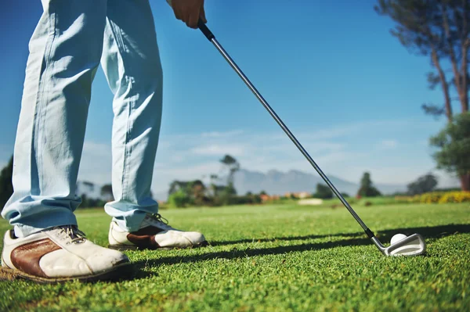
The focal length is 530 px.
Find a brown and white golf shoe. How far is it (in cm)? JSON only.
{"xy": [153, 236], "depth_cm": 149.9}
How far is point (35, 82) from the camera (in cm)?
112.9
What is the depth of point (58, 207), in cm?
110.4
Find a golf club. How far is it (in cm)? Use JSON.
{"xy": [395, 247], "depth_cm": 124.0}
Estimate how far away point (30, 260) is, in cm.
106.0
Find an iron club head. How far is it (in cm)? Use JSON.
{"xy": [403, 246], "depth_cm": 123.8}
